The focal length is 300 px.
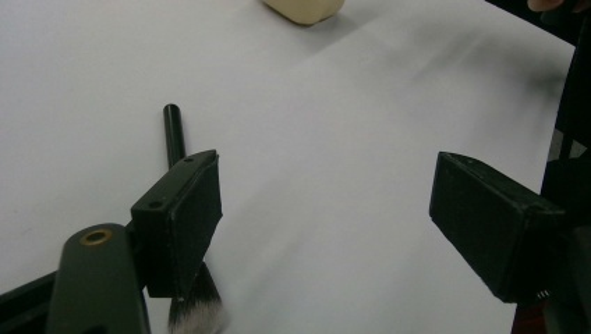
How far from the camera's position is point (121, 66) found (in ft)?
0.794

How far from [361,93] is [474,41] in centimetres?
22.3

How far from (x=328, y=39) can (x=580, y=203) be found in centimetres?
27.5

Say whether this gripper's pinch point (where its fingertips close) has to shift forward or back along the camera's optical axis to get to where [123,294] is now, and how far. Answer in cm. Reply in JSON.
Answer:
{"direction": "back", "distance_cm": 5.8}

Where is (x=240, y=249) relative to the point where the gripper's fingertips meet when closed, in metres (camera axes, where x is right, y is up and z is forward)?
(-0.042, -0.047, 0.067)

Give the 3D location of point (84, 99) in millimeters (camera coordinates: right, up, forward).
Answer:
(-152, 49, 215)

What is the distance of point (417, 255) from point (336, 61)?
0.657ft

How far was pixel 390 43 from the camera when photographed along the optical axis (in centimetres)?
34.9

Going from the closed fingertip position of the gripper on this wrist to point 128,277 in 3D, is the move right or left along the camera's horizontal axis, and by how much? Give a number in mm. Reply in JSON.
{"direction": "left", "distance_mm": 41}

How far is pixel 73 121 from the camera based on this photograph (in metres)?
0.203

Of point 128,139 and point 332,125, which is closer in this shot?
point 128,139

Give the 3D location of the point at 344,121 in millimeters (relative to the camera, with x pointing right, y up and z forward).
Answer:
(42, 39, 261)

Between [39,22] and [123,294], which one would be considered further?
[39,22]

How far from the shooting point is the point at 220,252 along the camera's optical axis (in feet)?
0.576

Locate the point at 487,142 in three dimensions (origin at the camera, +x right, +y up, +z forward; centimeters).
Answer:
(18.2, 2.3, 28.6)

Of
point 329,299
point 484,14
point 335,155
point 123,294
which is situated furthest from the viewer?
point 484,14

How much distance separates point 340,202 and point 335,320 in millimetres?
77

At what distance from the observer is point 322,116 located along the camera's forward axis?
0.259 m

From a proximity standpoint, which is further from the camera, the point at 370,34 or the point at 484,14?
the point at 484,14

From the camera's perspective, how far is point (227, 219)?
18.8 centimetres

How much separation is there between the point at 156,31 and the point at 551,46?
514mm

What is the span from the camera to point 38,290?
0.061m

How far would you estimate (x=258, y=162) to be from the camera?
21.8 centimetres

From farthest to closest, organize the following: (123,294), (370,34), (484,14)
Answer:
(484,14) → (370,34) → (123,294)

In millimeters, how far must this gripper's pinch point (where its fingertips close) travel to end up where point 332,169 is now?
119

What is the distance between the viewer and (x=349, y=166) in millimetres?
234

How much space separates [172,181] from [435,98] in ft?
0.973
